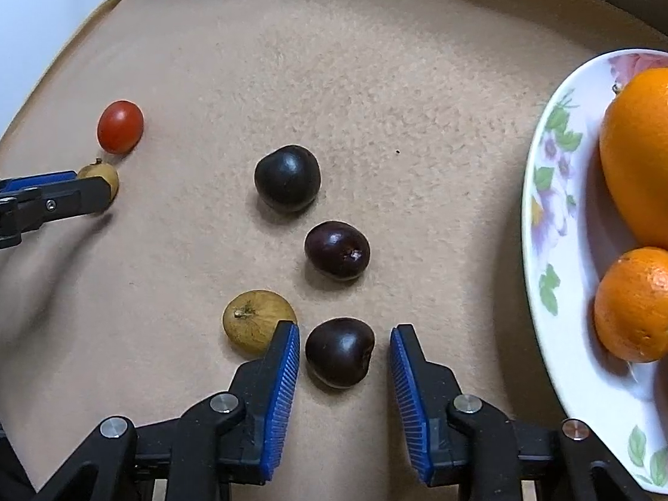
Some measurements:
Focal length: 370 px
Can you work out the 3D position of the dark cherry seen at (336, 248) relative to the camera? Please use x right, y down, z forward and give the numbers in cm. [-0.2, 0.2, 12.7]
